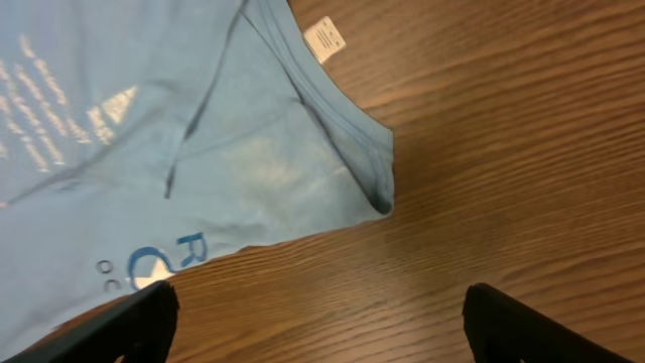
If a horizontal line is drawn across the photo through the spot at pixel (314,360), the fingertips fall above it.
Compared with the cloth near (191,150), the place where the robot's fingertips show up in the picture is lower.
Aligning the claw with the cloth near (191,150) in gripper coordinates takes 4.3 inches to the left and 0.9 inches down.
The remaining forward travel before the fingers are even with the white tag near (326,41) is 7.6 inches.
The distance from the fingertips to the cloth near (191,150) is 8.8 inches.
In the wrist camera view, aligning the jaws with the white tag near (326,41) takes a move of 0.1 inches to the right and 2.5 inches up.
